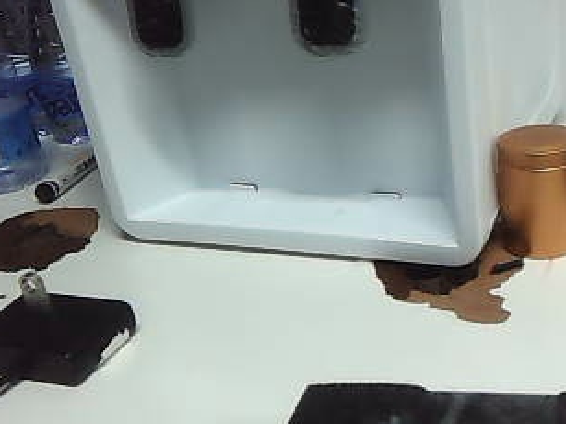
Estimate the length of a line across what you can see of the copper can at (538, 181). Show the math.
True span ≈ 7.4 cm
Edge pixels: (537, 126), (540, 256)
Apparent span = sqrt((540 - 537)^2 + (256 - 126)^2) = 130 px
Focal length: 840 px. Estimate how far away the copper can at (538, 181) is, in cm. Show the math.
Distance = focal length * true span / apparent span = 840 * 7.4 / 130 = 47.8 cm
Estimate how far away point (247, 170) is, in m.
0.541
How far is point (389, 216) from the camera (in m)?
0.490
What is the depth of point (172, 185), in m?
0.558
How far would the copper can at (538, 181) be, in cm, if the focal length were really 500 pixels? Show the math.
Distance = focal length * true span / apparent span = 500 * 7.4 / 130 = 28.5 cm
